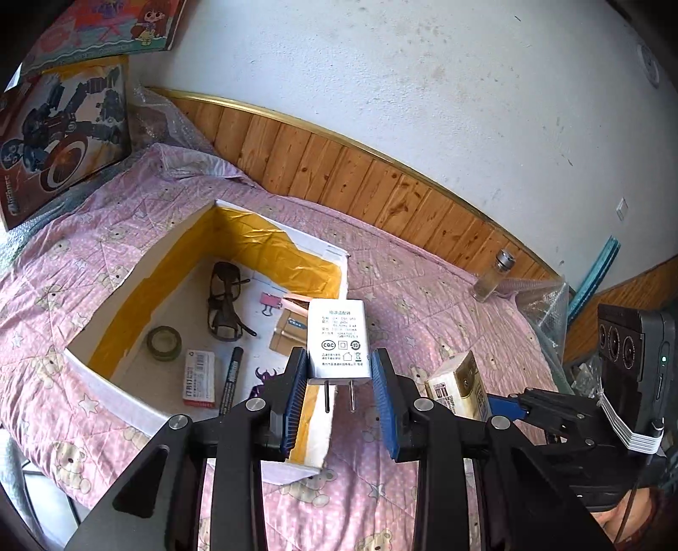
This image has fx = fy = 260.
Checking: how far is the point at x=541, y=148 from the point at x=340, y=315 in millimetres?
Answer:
898 mm
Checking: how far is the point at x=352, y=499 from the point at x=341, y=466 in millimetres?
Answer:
46 mm
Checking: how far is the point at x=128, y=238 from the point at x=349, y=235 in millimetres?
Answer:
542 mm
